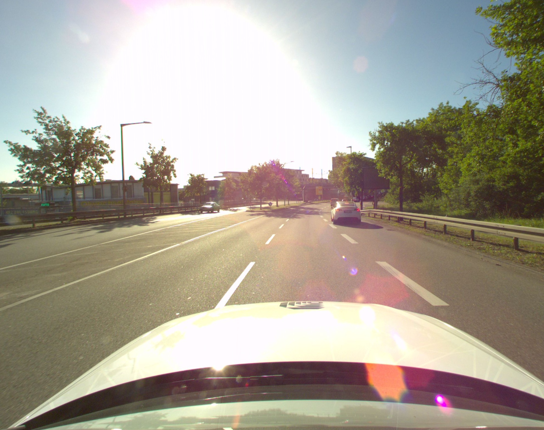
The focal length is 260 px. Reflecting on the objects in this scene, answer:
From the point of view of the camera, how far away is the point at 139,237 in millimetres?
12667

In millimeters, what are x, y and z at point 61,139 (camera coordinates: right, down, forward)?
(-14396, -5205, 19567)

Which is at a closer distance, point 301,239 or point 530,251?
point 530,251

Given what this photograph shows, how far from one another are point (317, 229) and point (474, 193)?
408 inches

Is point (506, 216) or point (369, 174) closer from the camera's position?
point (506, 216)

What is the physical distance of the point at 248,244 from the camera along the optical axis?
32.8 ft

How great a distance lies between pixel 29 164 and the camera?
19143mm

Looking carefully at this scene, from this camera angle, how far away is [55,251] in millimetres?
9573

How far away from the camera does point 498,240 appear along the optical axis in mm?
8346

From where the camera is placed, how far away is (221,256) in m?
7.97

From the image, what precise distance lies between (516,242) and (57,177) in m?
25.1

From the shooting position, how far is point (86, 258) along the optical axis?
27.2 ft

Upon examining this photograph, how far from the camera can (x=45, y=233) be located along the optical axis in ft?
49.0

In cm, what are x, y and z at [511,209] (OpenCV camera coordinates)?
(1277, -23, 1285)

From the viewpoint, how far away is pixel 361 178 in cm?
2673

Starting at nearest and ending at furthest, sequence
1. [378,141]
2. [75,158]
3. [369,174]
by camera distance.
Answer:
[378,141], [75,158], [369,174]

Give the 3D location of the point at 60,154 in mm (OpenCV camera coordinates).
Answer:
(-14130, -4051, 19191)

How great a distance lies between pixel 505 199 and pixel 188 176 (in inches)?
1613

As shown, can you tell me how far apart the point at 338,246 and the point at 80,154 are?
19.1 metres

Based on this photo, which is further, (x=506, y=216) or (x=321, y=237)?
(x=506, y=216)

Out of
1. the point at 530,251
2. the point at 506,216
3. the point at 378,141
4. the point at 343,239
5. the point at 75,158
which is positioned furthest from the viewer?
the point at 75,158

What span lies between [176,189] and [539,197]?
204 feet

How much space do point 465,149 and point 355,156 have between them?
10.8 m
